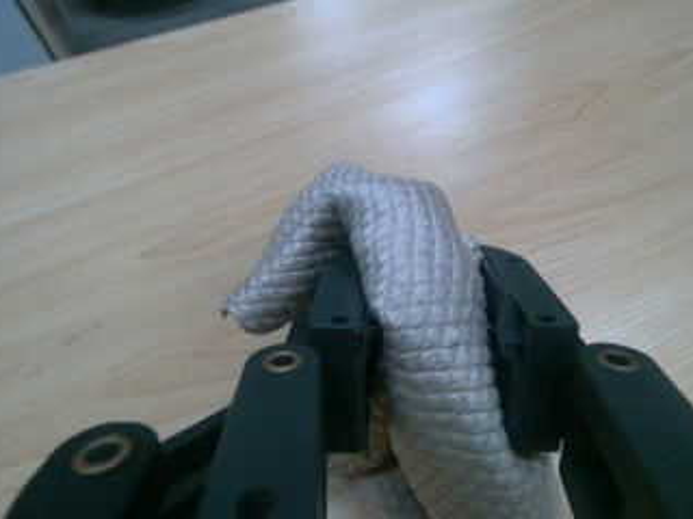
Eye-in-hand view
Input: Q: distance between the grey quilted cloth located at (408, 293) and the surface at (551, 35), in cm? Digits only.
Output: 28.0
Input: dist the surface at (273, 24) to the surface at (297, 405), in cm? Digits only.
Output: 30.8
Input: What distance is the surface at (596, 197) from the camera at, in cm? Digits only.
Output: 20.3
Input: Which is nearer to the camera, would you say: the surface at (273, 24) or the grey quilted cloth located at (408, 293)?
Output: grey quilted cloth located at (408, 293)
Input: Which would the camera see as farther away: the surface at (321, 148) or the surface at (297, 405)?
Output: surface at (321, 148)
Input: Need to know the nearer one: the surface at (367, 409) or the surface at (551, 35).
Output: surface at (367, 409)
